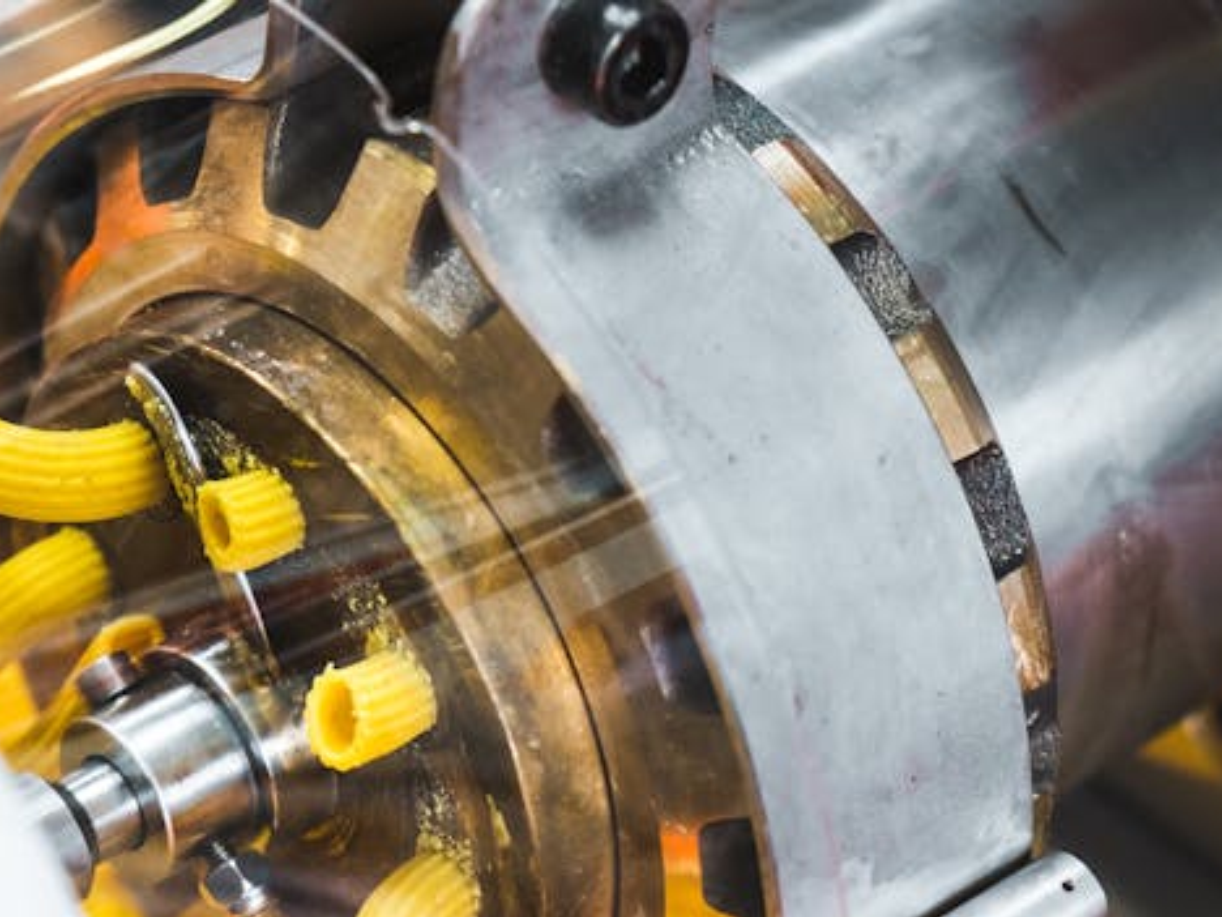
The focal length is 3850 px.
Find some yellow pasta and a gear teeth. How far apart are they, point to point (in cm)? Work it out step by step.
Yellow pasta: at (32, 463), depth ~ 56.5 cm
Gear teeth: at (382, 210), depth ~ 54.4 cm
Difference across the image ~ 6.2 cm
Depth difference = 56.5 - 54.4 = 2.1 cm
Total distance = sqrt(difference across the image**2 + depth difference**2) = sqrt(6.2**2 + 2.1**2) = 6.5 cm
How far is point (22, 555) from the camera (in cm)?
57.7
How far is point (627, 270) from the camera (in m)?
0.534
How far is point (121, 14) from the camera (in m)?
0.610
